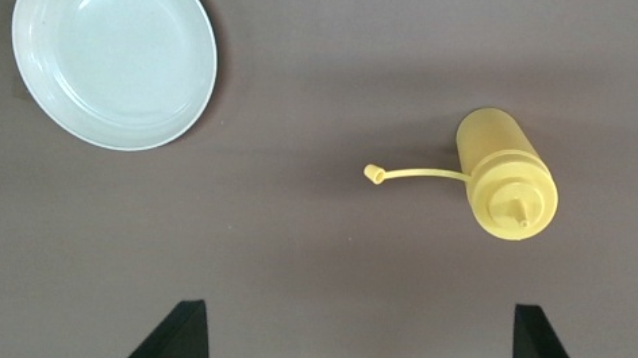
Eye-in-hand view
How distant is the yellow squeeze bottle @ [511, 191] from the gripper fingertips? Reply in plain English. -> Around 19.7 centimeters, I'd say.
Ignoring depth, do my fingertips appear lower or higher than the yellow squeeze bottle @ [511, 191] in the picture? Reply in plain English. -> In the picture, the fingertips appear lower than the yellow squeeze bottle @ [511, 191].
